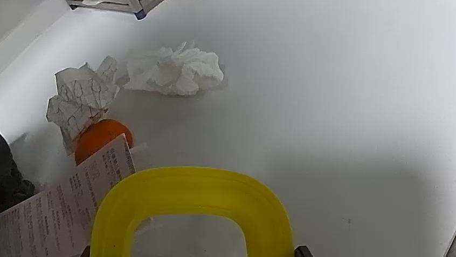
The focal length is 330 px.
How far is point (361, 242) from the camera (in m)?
0.154
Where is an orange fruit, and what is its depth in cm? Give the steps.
Position in the image: (102, 133)
Opposite edges: (75, 147), (128, 129)
Span in the image = sqrt((128 - 75)^2 + (147 - 129)^2) = 56 px
Real span: about 4.1 cm
Depth = focal length * real span / span in the image = 330 * 4.1 / 56 = 24.2 cm
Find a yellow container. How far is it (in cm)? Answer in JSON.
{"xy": [156, 191], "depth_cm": 11.5}
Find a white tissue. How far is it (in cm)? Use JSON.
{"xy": [81, 101], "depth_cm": 22.2}
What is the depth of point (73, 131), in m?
0.235
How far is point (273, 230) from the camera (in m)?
0.115
